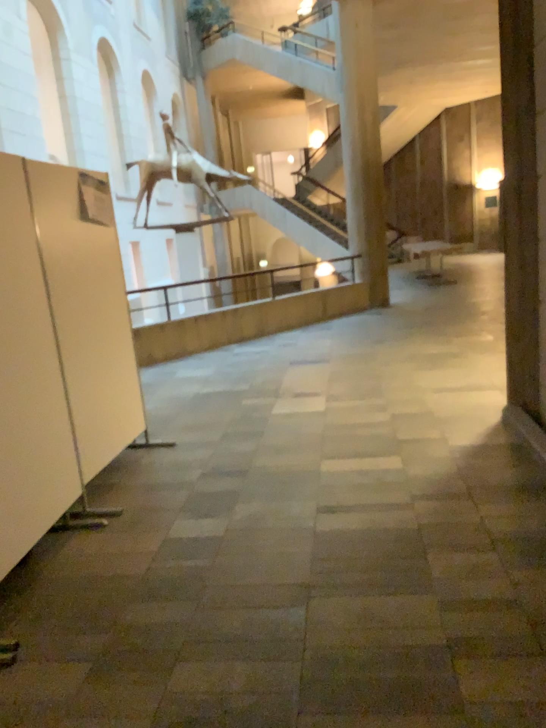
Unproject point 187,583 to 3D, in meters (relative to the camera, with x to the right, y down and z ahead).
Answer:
(-0.38, 0.96, 2.66)

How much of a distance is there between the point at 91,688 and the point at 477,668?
1296 mm

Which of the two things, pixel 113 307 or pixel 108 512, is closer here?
pixel 108 512

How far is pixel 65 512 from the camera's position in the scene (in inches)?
132

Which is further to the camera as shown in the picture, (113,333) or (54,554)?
(113,333)

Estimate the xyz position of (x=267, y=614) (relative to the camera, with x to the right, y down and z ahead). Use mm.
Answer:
(-26, 985, 2391)

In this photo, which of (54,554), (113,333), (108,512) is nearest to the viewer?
(54,554)

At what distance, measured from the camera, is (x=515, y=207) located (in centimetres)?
399

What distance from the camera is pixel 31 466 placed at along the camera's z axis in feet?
9.45

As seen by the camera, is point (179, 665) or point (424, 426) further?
point (424, 426)

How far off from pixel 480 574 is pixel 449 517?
19.8 inches

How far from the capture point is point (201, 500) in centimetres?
348

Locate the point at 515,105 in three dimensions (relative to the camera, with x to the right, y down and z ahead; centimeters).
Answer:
(153, -163, 390)

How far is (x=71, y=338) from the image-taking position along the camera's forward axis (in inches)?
135

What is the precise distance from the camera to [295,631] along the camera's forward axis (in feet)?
7.45

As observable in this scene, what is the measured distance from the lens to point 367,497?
10.8 feet

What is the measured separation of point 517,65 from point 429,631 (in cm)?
342

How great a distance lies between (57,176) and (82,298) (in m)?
0.70

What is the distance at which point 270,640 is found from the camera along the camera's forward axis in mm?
2236

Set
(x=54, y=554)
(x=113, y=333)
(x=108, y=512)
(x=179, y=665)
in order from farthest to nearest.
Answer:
(x=113, y=333)
(x=108, y=512)
(x=54, y=554)
(x=179, y=665)

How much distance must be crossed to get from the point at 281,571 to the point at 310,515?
54 centimetres

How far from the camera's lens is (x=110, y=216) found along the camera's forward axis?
14.0ft

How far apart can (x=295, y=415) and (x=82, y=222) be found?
219 cm
